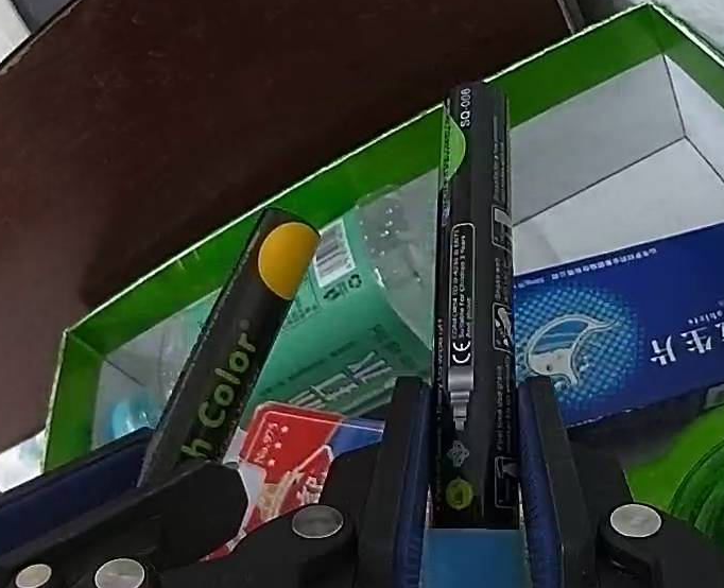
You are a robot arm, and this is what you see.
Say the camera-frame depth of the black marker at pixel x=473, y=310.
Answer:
about 4.7 inches
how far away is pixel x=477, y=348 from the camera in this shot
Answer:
about 4.6 inches
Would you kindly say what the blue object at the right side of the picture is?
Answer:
A blue box
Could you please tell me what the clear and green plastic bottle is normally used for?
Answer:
Holding liquid
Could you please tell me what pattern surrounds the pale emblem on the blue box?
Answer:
Light blue dots
